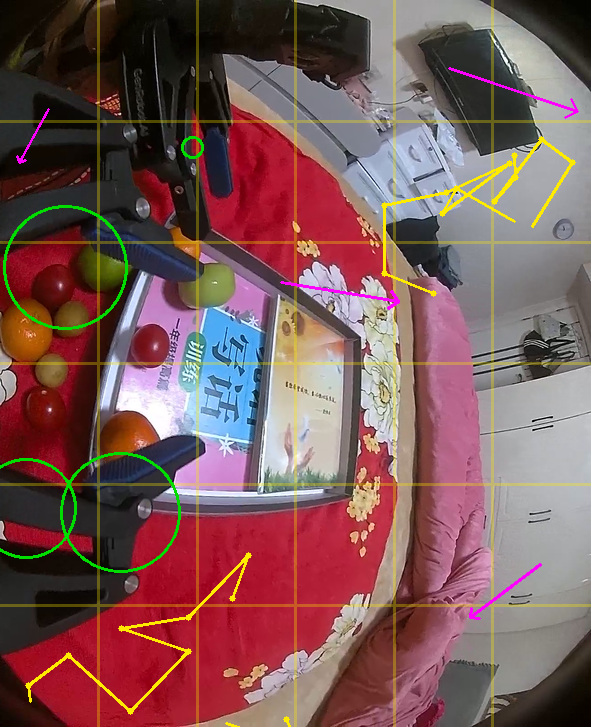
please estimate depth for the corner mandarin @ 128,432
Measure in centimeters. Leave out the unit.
14.5

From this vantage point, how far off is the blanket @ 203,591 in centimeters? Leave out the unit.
17.7

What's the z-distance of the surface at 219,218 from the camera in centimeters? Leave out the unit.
28.2

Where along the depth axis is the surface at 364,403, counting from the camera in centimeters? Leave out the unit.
40.6

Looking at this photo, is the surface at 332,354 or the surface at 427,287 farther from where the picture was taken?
surface at 427,287

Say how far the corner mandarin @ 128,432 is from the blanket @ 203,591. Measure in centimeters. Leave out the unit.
16.5

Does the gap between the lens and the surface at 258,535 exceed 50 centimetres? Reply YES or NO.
NO.

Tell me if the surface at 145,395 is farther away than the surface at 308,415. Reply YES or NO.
NO.

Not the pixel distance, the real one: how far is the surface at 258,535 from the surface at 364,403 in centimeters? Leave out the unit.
25.5

